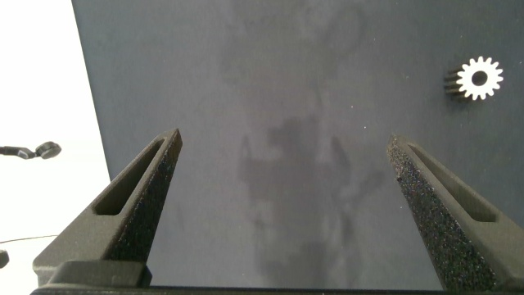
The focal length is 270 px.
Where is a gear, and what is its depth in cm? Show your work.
Position in the image: (473, 80)
Edge pixels: (471, 58), (475, 99)
Apparent span = sqrt((475 - 471)**2 + (99 - 58)**2) = 41 px
Real span ~ 4.1 cm
Distance from the camera = focal length * real span / apparent span = 270 * 4.1 / 41 = 27.0 cm
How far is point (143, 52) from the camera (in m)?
0.33
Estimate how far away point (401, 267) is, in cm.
32.2
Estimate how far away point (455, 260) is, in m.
0.08
